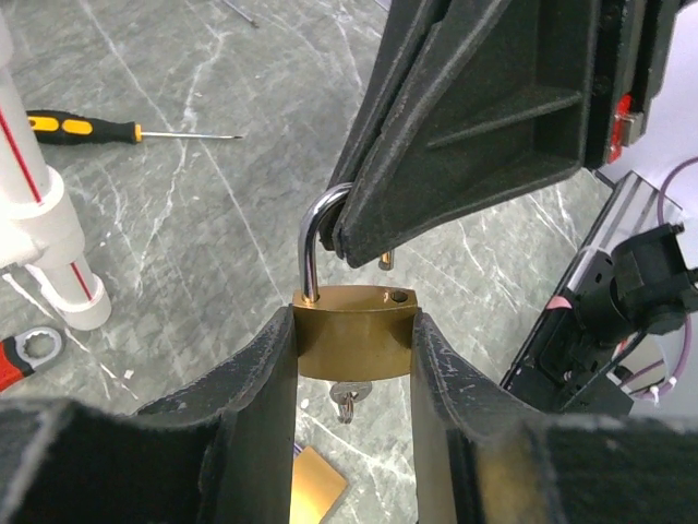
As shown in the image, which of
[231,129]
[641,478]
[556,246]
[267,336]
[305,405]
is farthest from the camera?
[556,246]

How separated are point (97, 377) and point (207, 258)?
133 mm

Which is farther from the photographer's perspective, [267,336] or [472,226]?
[472,226]

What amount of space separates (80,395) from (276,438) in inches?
13.25

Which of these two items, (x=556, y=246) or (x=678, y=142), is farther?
(x=678, y=142)

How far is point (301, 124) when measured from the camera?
1.820 ft

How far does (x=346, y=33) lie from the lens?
0.656 meters

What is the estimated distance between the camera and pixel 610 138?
134 millimetres

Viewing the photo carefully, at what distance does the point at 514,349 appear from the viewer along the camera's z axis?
482mm

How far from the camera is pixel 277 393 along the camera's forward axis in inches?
3.89

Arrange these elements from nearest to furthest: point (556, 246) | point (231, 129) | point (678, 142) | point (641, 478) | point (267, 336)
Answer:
point (641, 478)
point (267, 336)
point (231, 129)
point (556, 246)
point (678, 142)

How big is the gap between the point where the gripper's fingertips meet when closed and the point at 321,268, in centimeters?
32.4

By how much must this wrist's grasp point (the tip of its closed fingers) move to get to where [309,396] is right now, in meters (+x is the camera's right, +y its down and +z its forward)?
(-0.038, 0.098, 0.261)

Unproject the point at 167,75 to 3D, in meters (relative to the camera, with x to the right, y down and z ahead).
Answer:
(-0.202, -0.208, 0.539)

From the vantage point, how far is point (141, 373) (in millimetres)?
387

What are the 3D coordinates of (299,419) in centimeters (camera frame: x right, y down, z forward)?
(-4.1, 13.3, 39.9)

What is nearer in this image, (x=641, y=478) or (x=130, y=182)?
(x=641, y=478)

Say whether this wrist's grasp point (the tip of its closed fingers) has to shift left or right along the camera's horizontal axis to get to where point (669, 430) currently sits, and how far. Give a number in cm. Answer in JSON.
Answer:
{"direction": "right", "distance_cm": 1.9}

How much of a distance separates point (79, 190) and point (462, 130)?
1.404ft

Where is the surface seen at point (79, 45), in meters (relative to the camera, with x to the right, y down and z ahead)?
(-0.292, -0.235, 0.528)

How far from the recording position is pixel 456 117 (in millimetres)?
123

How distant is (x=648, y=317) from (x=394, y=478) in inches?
10.67

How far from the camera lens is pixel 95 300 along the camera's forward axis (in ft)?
1.166

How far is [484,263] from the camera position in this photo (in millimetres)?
526

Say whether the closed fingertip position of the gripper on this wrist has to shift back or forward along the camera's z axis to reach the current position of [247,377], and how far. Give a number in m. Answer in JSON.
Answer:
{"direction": "back", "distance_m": 0.058}

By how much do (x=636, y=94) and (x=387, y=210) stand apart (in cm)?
8.3
